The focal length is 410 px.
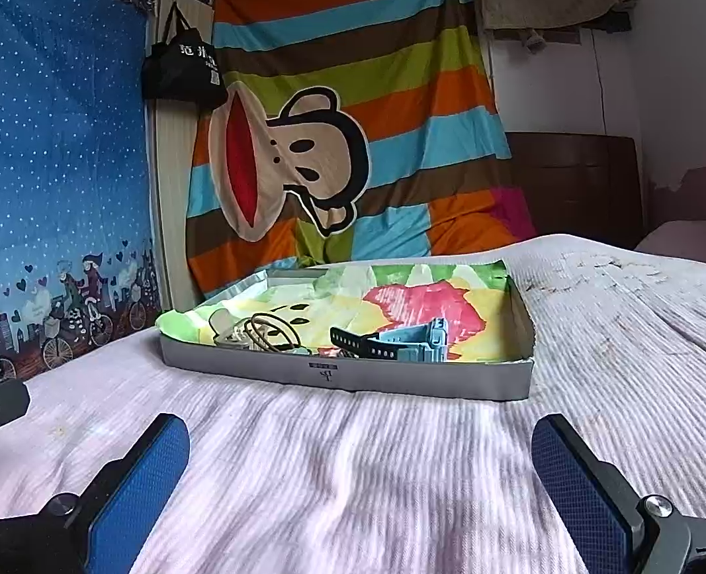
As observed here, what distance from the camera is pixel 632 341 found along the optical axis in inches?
11.38

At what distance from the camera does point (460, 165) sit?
1.501 metres

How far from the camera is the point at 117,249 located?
106.9cm

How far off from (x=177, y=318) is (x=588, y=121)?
180.8 centimetres

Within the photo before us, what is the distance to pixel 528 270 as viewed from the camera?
513mm

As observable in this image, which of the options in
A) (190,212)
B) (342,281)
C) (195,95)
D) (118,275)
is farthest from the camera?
(190,212)

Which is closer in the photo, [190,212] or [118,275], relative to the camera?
[118,275]

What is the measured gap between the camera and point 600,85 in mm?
1431

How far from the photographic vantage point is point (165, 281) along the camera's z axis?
1.408 meters

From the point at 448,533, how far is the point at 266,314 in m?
0.364

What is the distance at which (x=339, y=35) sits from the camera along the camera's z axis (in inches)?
62.81

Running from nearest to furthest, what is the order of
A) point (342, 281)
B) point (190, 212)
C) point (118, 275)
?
1. point (342, 281)
2. point (118, 275)
3. point (190, 212)

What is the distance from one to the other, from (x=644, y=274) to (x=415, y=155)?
1.237 meters

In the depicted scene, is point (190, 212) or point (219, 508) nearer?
point (219, 508)

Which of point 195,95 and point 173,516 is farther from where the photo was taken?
point 195,95

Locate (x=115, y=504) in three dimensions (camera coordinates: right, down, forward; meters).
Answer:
(-0.050, 0.045, 0.065)

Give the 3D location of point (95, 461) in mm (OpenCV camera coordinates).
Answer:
(-178, 118, 220)

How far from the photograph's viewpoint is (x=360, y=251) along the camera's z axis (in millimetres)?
1400

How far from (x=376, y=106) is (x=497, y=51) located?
0.648 metres

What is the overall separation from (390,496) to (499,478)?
6.3cm

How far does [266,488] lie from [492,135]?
1623 mm

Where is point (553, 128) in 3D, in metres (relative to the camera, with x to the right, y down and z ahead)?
(0.879, -0.704, 1.539)

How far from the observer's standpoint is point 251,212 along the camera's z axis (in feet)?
4.820
